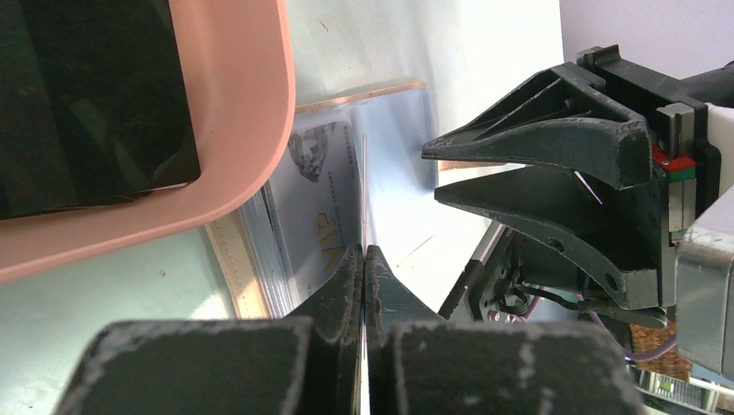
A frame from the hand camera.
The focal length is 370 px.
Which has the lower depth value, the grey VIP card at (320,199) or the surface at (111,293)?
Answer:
surface at (111,293)
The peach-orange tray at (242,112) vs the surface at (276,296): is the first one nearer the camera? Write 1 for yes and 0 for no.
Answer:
1
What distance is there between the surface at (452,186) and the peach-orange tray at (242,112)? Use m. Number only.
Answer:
0.145
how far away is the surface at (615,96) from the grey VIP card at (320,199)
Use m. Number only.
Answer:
0.136
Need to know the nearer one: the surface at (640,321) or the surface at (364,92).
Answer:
surface at (364,92)
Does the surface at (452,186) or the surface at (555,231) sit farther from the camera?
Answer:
surface at (452,186)
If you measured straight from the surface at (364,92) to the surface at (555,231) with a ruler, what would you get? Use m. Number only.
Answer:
0.117
